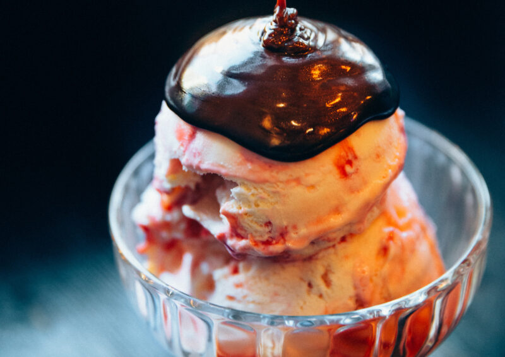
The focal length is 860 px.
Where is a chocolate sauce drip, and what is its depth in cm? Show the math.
Position in the image: (281, 87)
Endpoints: (167, 84), (398, 93)
Span in the image = √((398 - 167)² + (93 - 84)²) = 231 px
Physical span ≈ 5.5 cm
Distance = focal length × physical span / span in the image = 860 × 5.5 / 231 = 20.5 cm
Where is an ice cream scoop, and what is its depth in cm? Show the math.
Position in the image: (278, 187)
Endpoints: (154, 181), (386, 188)
Span in the image = √((386 - 154)² + (188 - 181)²) = 232 px
Physical span ≈ 5.5 cm
Distance = focal length × physical span / span in the image = 860 × 5.5 / 232 = 20.4 cm
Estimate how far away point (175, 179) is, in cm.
21.7
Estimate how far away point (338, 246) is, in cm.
21.4
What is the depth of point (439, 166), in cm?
26.6
